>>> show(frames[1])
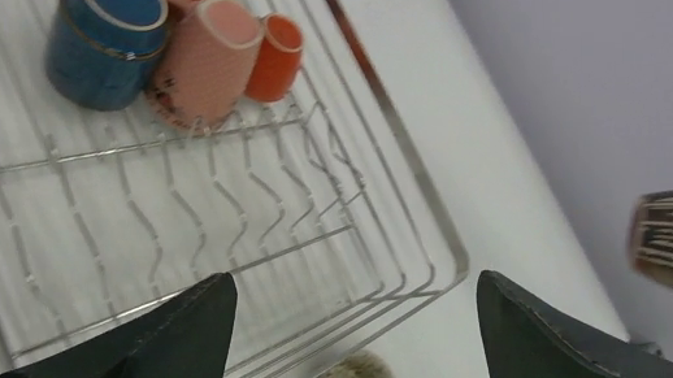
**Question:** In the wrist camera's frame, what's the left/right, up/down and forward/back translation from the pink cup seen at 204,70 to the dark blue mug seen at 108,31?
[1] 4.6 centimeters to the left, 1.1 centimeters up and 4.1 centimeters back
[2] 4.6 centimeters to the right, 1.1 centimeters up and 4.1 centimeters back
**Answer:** 1

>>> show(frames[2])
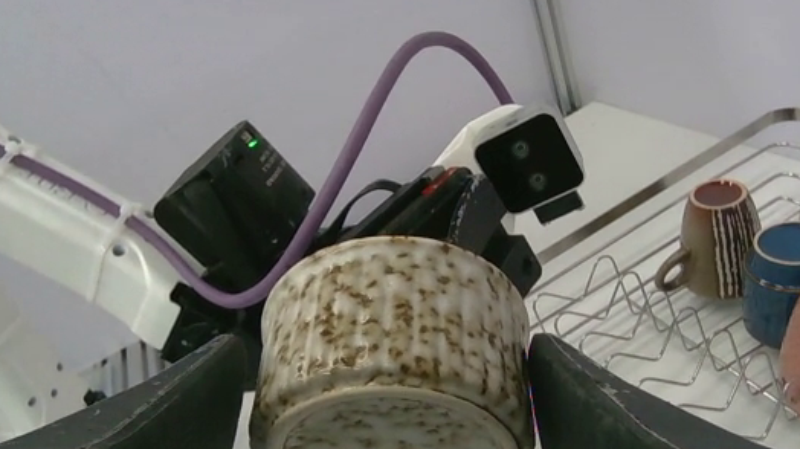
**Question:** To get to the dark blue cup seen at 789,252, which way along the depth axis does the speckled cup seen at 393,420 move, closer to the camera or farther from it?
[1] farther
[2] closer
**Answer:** 1

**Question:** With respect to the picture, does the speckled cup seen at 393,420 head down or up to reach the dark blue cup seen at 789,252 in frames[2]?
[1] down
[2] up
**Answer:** 2

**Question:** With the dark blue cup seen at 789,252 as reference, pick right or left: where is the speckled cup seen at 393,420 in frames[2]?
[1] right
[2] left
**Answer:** 2

